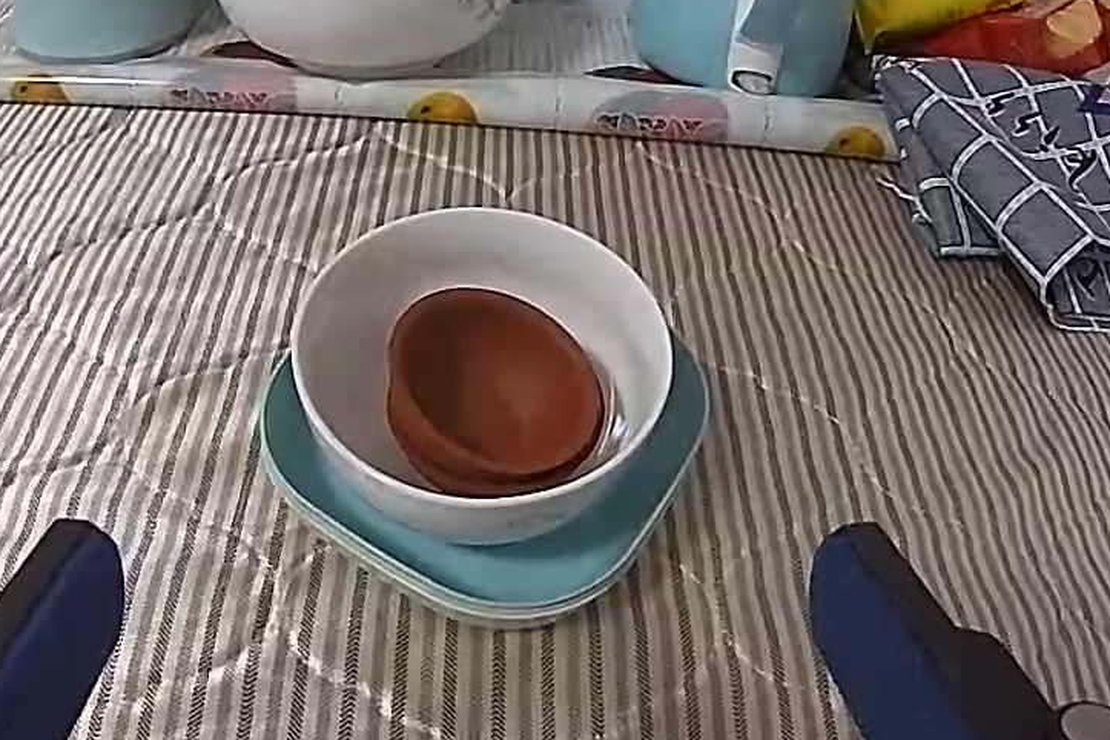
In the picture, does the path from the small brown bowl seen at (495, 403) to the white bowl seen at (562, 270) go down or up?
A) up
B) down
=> A)
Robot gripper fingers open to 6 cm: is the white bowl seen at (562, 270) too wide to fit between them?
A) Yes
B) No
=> A)
